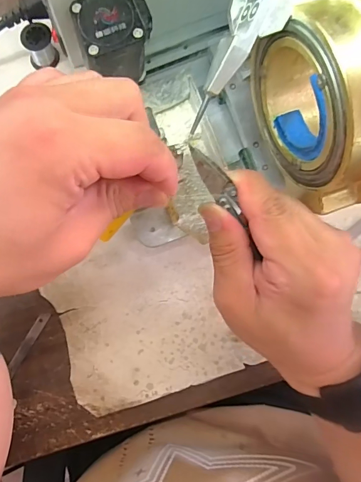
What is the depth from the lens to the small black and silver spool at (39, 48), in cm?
35.0
